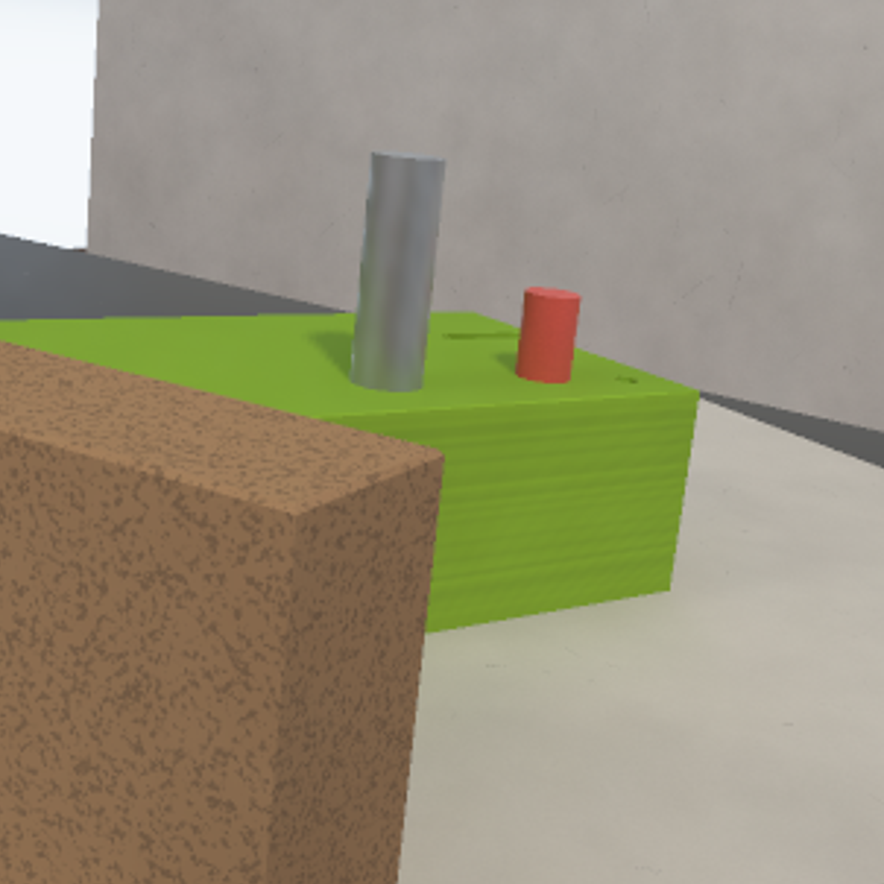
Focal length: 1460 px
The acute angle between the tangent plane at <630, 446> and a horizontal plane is 90 deg.
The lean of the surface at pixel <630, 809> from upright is 90 deg.
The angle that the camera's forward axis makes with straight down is 75 deg.
